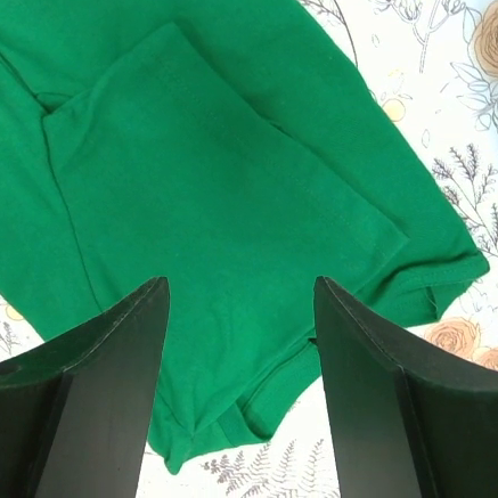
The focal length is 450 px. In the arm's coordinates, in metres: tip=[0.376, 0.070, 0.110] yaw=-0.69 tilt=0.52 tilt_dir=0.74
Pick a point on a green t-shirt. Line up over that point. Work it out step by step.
Green t-shirt: at (105, 121)
Where the gripper would land: (228, 203)
Offset right in the image ≈ -0.059 m
Offset up in the image ≈ 0.043 m
Image right, in the arm's axes = (cos(yaw), sin(yaw)) = (cos(-0.69), sin(-0.69)) = (0.771, -0.637)
Image up, in the arm's axes = (-sin(yaw), cos(yaw)) = (0.637, 0.771)
Move = offset right × image right + offset up × image up = -0.059 × (0.771, -0.637) + 0.043 × (0.637, 0.771) = (-0.018, 0.071) m
Goal = tip + move = (0.376, 0.070) + (-0.018, 0.071) = (0.358, 0.141) m
Distance to move = √((-0.018)² + 0.071²) = 0.073 m
Lined up before the move (within 0.02 m)? 0.073 ≥ 0.02, so no
